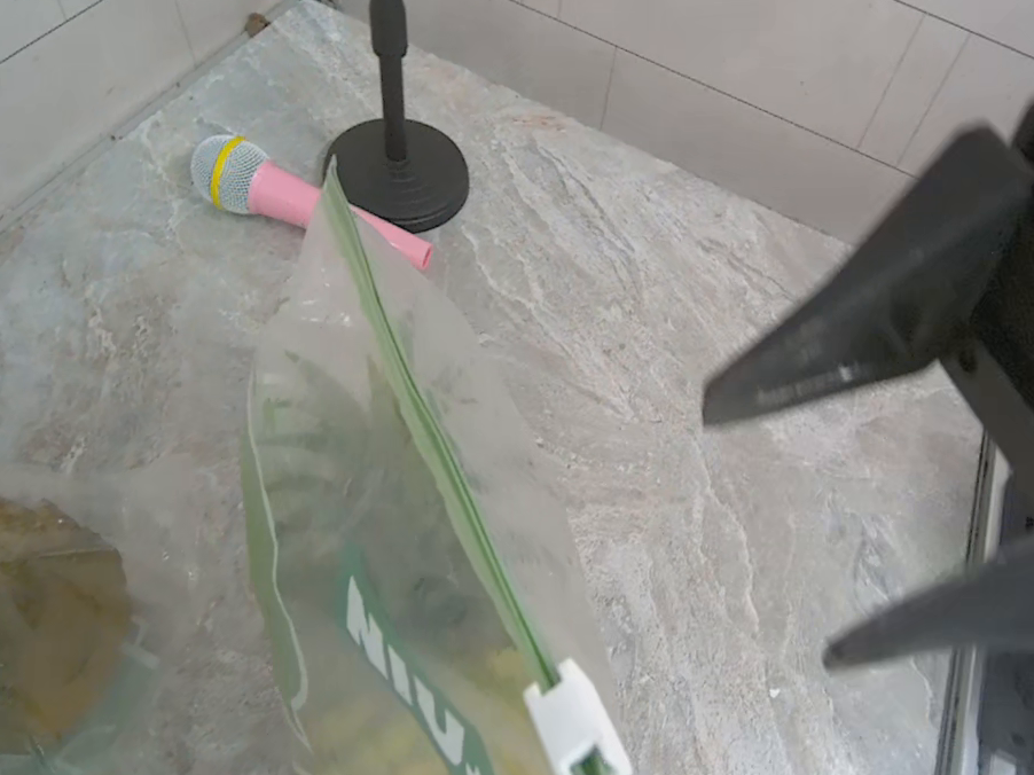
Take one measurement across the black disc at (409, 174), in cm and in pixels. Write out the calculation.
Actual size ≈ 11.4 cm
Endpoints: (335, 140), (465, 200)
Apparent size = sqrt((465 - 335)^2 + (200 - 140)^2) = 143 px
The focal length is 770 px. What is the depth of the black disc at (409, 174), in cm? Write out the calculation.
Depth = focal length * actual size / apparent size = 770 * 11.4 / 143 = 61.4 cm
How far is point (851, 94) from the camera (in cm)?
64.9
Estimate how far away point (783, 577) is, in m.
0.501
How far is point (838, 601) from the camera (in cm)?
50.0
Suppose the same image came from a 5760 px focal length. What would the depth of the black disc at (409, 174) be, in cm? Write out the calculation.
Depth = focal length * actual size / apparent size = 5760 * 11.4 / 143 = 459.2 cm
